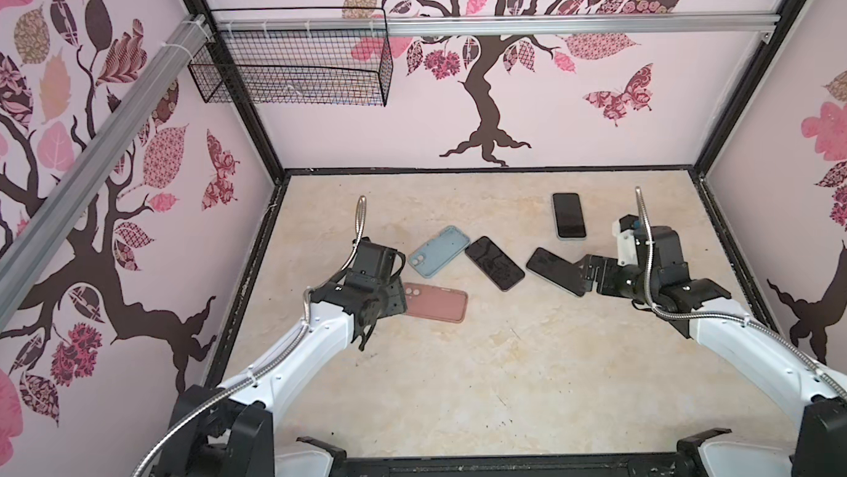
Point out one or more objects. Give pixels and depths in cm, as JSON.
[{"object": "pink phone case", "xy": [569, 221], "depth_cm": 114.0}, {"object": "black phone purple edge", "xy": [503, 277], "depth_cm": 100.1}]
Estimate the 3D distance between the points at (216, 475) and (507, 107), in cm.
96.1
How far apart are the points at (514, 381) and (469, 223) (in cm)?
40.0
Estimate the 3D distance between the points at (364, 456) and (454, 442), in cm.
16.1
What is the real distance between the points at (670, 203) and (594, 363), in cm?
50.7
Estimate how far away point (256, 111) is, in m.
1.103
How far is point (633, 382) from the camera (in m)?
0.880
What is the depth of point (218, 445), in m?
0.451
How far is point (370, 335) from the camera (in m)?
0.755
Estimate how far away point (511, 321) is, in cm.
95.3
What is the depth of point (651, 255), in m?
0.667
